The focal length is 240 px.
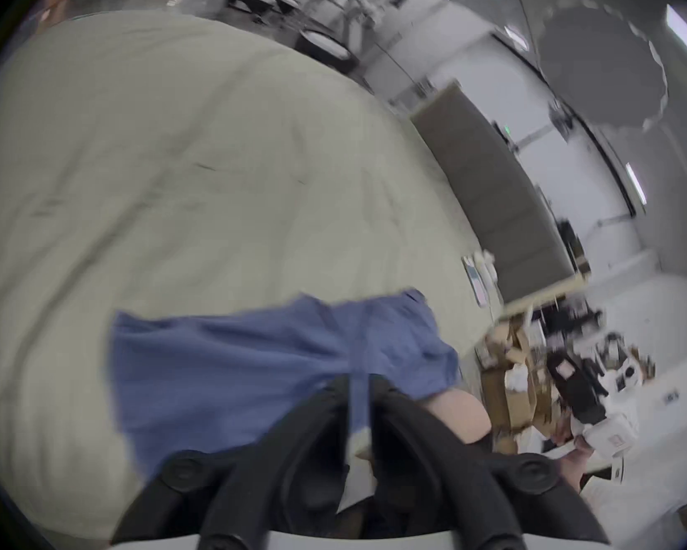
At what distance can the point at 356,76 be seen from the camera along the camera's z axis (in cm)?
272.3

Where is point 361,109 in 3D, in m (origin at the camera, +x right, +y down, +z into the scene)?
(0.059, -0.635, 0.758)

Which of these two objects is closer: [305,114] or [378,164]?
[305,114]

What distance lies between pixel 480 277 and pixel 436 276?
1.248 feet

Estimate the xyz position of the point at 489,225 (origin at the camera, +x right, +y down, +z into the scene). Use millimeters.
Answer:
(652, -223, 908)

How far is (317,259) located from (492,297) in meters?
0.840

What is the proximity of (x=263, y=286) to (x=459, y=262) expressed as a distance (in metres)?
0.669

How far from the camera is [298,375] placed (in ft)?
0.730

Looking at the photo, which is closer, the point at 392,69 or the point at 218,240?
the point at 218,240

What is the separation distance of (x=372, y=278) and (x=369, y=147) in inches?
17.59

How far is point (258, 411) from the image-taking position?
0.186 m

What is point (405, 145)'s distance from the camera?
88.5 cm

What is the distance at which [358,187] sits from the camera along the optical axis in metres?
0.479

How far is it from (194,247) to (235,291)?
0.211 ft

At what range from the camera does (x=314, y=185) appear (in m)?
0.383

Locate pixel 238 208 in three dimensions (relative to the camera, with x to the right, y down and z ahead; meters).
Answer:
(-0.131, -0.082, 0.269)

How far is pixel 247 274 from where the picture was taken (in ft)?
0.808

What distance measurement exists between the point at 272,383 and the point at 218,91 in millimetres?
491

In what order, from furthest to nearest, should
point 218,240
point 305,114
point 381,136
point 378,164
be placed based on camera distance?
point 381,136 > point 378,164 > point 305,114 > point 218,240

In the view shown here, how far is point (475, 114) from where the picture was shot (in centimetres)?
87.7

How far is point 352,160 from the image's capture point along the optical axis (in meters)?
0.514

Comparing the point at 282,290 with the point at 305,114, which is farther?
the point at 305,114

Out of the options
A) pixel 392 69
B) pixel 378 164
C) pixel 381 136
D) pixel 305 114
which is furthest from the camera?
pixel 392 69
